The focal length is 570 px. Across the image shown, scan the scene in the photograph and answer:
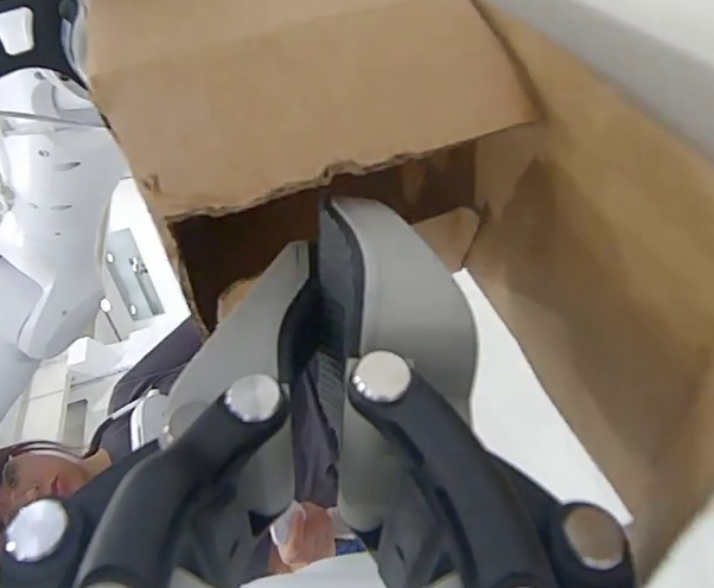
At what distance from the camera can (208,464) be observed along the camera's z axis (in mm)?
79

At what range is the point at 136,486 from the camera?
0.241 feet

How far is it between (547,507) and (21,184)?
0.409 metres

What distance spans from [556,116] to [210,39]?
0.076 m

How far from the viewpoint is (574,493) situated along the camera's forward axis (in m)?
0.196

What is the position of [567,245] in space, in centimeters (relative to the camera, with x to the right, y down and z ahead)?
(4.4, -1.0, 12.0)

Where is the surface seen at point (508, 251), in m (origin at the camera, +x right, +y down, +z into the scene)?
(0.038, -0.011, 0.143)

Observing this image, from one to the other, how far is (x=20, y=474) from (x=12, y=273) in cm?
51.2

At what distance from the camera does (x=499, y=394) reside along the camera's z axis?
235 mm

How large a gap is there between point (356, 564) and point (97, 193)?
39.2cm

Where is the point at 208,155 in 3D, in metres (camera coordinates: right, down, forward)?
(-0.029, -0.027, 0.107)

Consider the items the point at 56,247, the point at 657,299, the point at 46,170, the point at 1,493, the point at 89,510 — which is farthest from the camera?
the point at 1,493

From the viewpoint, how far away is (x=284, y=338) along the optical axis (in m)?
0.105

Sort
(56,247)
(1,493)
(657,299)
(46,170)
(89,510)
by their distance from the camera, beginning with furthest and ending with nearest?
(1,493) → (56,247) → (46,170) → (657,299) → (89,510)

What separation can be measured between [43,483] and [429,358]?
0.920 metres

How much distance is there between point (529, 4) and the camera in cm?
11.6

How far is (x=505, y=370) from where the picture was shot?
0.220m

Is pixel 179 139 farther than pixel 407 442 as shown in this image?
Yes

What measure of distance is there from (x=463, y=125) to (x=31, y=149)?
1.129ft

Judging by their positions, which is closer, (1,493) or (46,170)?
(46,170)

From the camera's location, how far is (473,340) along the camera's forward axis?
0.096 metres

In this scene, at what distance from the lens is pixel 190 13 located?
0.128 metres
